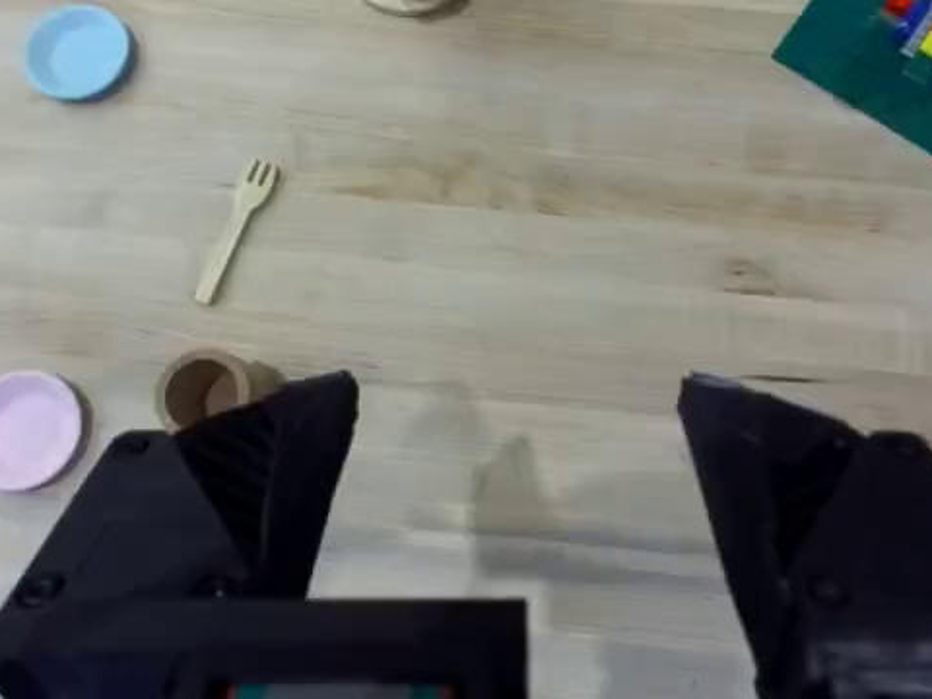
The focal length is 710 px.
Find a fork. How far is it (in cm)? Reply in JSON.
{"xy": [259, 181], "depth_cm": 51.6}
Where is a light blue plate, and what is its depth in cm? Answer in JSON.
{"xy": [76, 57], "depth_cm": 53.6}
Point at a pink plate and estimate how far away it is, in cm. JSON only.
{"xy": [22, 428], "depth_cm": 47.3}
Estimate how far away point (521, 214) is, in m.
0.508
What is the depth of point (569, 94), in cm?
52.8
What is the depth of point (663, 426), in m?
0.474
